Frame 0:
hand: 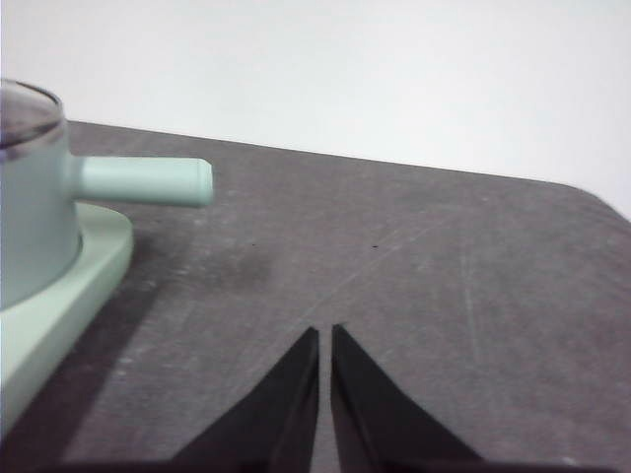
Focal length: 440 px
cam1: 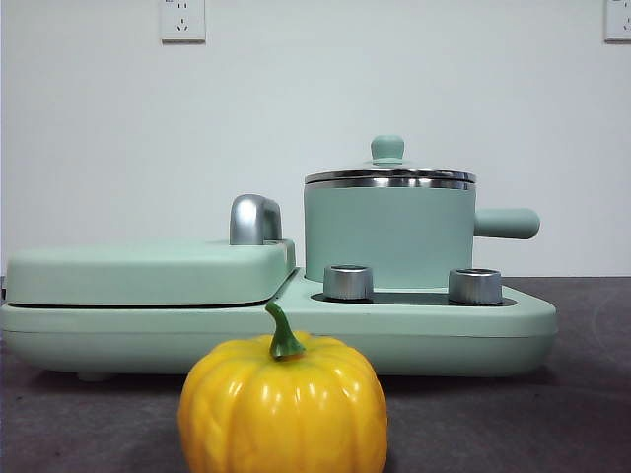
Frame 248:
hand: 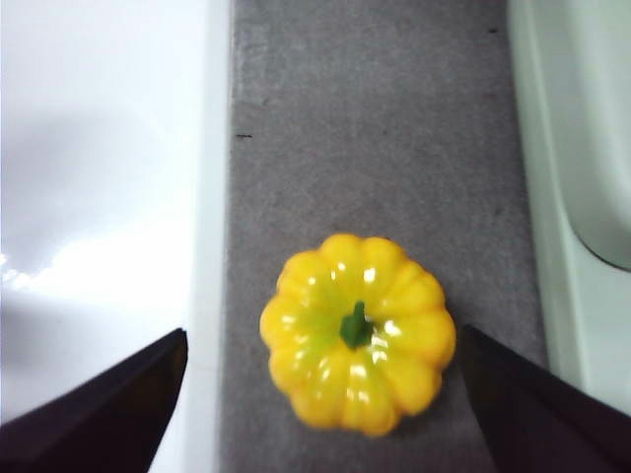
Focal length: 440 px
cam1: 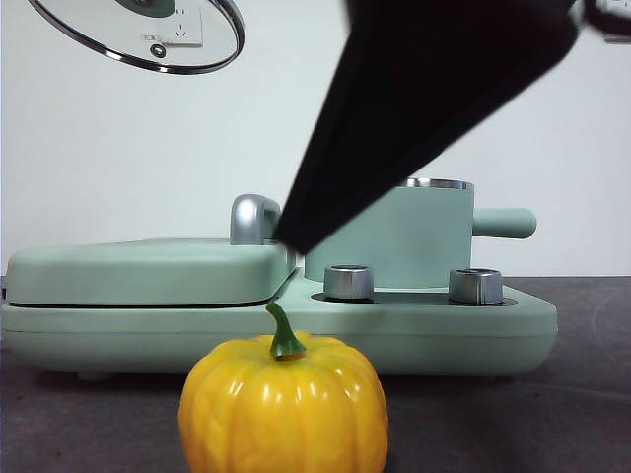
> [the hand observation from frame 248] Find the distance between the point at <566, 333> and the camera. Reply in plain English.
It's about 17 cm away.
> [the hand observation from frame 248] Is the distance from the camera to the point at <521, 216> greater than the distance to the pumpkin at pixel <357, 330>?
Yes
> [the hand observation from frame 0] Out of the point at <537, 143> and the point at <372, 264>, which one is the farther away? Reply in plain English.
Looks like the point at <537, 143>.
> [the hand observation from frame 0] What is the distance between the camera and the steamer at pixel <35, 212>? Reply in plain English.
Its depth is about 24 cm.
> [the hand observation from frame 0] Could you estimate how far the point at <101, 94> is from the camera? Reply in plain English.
69 cm from the camera.
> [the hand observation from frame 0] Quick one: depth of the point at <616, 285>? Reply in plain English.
Depth: 46 cm.
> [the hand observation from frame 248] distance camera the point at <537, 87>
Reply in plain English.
Depth: 19 cm.
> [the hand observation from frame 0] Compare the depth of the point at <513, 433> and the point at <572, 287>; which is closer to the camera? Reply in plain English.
The point at <513, 433> sits closer.
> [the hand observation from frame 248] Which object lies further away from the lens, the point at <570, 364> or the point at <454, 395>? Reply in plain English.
The point at <454, 395> sits farther back.
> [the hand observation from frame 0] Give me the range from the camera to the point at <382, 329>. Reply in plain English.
35 cm or so.
